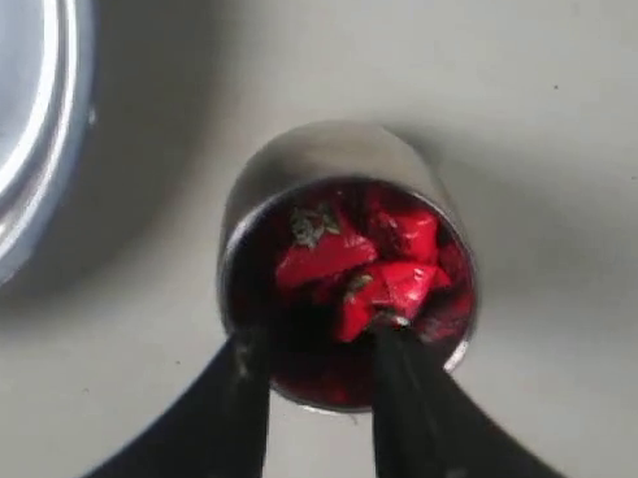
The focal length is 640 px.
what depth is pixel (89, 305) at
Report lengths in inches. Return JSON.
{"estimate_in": 9.7}

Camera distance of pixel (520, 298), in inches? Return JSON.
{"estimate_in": 9.7}

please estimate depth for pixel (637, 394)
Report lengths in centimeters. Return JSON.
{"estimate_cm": 26.1}

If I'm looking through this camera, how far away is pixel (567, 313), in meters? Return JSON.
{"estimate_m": 0.249}

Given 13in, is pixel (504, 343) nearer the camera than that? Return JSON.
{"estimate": true}

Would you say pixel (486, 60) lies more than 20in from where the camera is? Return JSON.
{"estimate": false}

